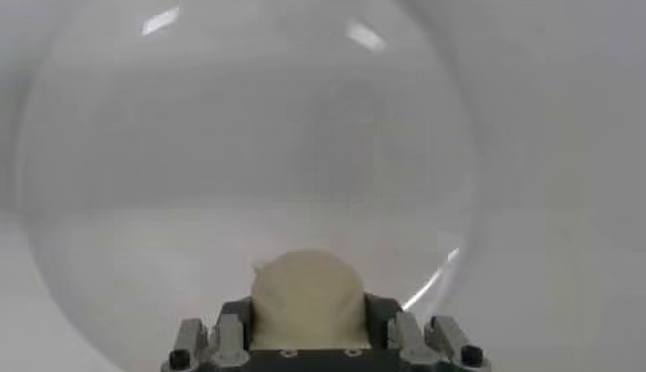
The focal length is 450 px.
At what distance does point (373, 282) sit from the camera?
0.335 m

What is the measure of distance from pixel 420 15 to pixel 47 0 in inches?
10.68

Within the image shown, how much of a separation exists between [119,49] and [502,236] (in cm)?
32.1

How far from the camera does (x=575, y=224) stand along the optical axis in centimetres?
38.5

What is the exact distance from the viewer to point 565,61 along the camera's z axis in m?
0.382

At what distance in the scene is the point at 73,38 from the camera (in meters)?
0.276

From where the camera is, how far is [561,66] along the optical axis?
38.1 cm

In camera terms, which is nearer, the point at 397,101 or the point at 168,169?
the point at 168,169

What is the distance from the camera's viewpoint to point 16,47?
0.292m

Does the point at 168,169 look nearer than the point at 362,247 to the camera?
Yes

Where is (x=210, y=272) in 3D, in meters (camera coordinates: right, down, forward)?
(-0.081, 0.063, 0.313)

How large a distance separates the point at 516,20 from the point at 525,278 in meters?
0.209

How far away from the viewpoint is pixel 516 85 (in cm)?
37.2

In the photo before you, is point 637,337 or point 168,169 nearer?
point 168,169

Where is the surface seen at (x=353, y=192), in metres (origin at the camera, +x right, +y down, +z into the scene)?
(0.022, 0.005, 0.333)

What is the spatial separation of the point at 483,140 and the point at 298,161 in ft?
0.502

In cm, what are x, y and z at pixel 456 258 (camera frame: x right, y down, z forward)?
(9.9, 5.4, 33.5)

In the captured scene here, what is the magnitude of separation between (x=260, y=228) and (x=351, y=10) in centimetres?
16.8

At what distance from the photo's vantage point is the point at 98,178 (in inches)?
11.49

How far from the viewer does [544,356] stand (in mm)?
379

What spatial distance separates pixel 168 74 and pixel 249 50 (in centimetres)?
5.9
